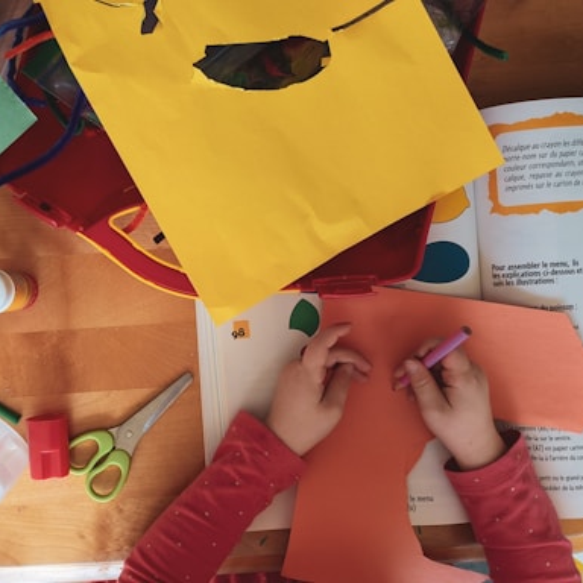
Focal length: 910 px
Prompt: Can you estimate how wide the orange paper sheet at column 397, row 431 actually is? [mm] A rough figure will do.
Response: 251

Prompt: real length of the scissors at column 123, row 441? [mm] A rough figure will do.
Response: 130

